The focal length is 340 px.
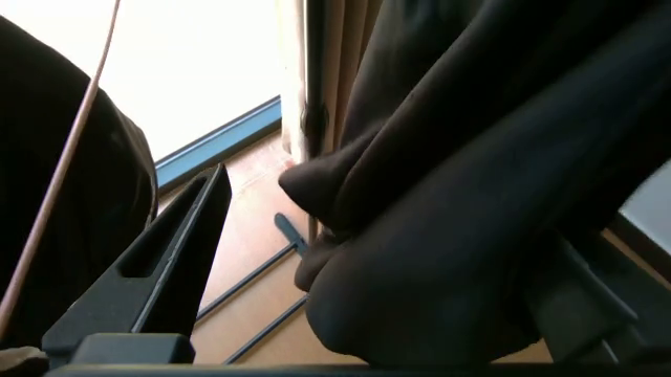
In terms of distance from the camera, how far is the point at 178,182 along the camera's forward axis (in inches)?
47.80

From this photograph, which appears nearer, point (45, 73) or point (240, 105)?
point (45, 73)

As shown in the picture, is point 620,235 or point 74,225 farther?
point 620,235

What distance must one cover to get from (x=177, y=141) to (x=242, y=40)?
43.1 cm

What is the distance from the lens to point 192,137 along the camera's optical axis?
125.3cm

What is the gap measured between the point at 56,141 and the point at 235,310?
34.20 inches

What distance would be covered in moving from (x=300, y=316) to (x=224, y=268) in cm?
29.7

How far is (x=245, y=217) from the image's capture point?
4.009 feet

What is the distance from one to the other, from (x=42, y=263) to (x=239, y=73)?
3.074 ft

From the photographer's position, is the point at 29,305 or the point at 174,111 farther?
the point at 174,111

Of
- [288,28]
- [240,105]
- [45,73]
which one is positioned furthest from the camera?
[240,105]

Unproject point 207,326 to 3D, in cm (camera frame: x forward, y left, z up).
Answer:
(107.1, 38.3, -43.1)

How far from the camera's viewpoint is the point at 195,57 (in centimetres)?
100.9

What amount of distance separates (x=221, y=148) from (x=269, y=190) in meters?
0.229

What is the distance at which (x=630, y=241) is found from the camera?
4.051ft

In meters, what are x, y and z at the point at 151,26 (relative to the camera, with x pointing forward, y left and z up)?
(0.862, 0.448, 0.406)

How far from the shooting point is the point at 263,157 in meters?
1.318

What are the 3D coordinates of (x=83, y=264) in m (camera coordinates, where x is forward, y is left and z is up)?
(0.399, 0.287, -0.089)

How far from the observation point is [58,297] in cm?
37.3

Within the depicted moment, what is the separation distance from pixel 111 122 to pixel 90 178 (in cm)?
7.0

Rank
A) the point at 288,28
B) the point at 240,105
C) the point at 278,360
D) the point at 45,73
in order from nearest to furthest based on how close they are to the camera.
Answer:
1. the point at 45,73
2. the point at 288,28
3. the point at 278,360
4. the point at 240,105

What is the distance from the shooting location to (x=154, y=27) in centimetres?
86.9

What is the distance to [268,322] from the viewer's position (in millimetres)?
1087
